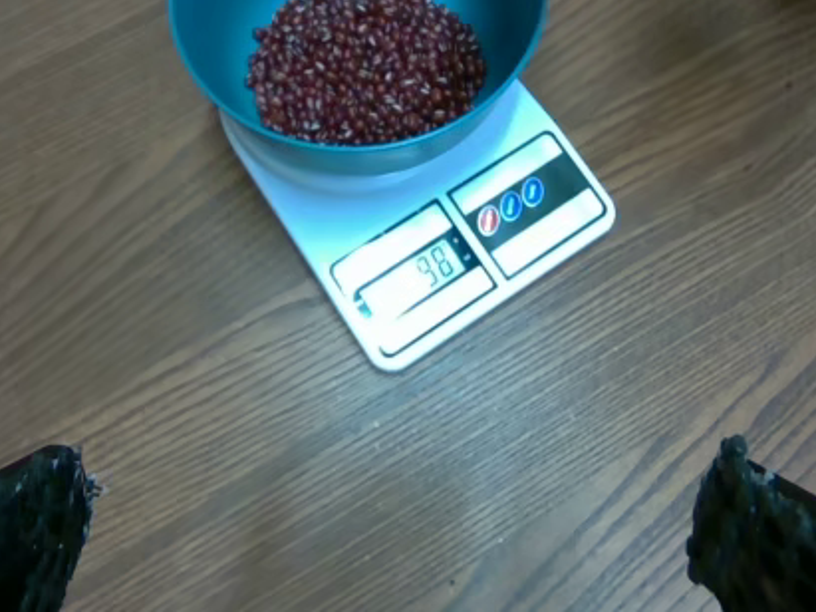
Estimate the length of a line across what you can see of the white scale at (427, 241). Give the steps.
Physical size ≈ 15.0 cm
Edge pixels: (302, 250), (531, 96)
Size in pixels = sqrt((531 - 302)^2 + (250 - 96)^2) = 276 px
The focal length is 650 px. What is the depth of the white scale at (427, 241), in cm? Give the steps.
Distance = focal length * physical size / size in pixels = 650 * 15.0 / 276 = 35.3 cm
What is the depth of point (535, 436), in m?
0.321
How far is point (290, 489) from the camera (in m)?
0.315
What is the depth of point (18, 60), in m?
0.396
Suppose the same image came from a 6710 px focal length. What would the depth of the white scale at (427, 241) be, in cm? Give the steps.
Distance = focal length * physical size / size in pixels = 6710 * 15.0 / 276 = 364.7 cm
